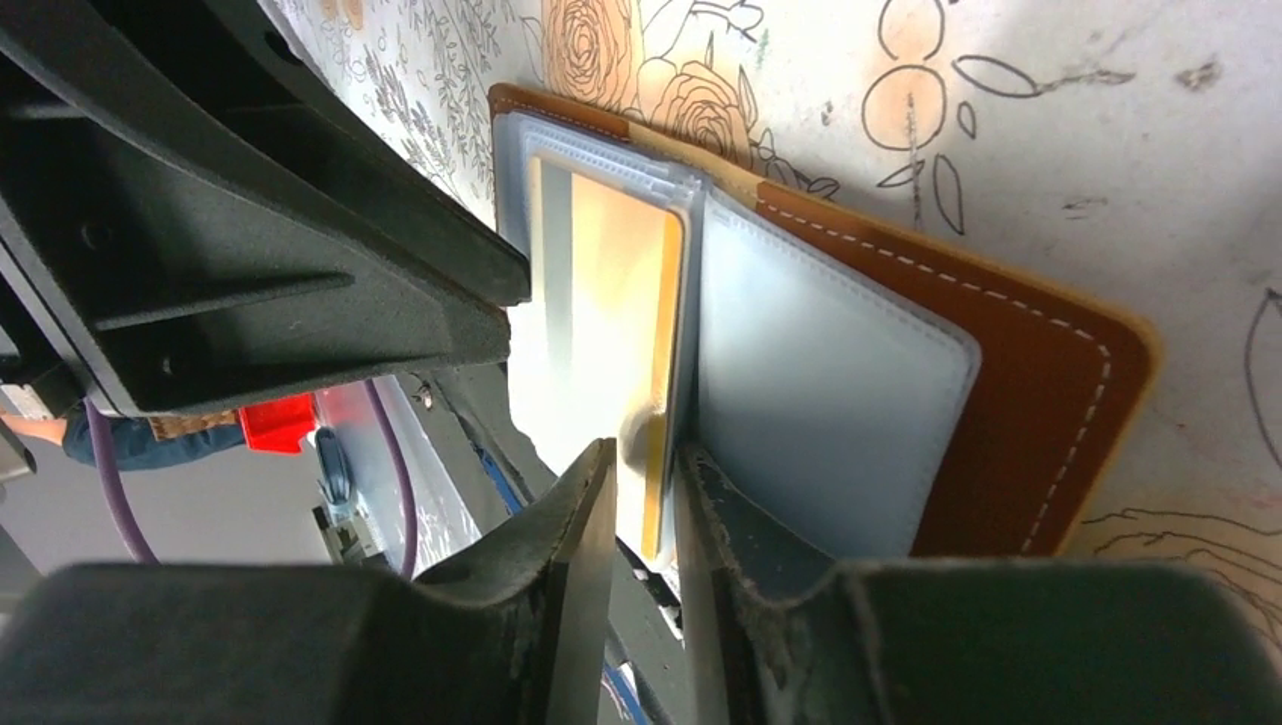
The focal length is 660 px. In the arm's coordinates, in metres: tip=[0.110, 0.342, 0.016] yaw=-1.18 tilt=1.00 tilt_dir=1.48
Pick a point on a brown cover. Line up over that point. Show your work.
Brown cover: pixel (1071, 351)
Where the gripper would land: (643, 450)
Gap right in the picture ≈ 0.076 m
Gap up in the picture ≈ 0.052 m
Picture right, in the arm's axes = (cos(yaw), sin(yaw)) = (cos(-1.18), sin(-1.18)) = (0.381, -0.925)
Picture up, in the arm's axes = (-sin(yaw), cos(yaw)) = (0.925, 0.381)
Move = gap right · picture right + gap up · picture up = 0.076 · (0.381, -0.925) + 0.052 · (0.925, 0.381) = (0.077, -0.050) m
Target = tip + move = (0.110, 0.342) + (0.077, -0.050) = (0.187, 0.292) m
Length of the move = √(0.077² + (-0.050)²) = 0.092 m
Lined up already (within 0.02 m)? 0.092 ≥ 0.02, so no
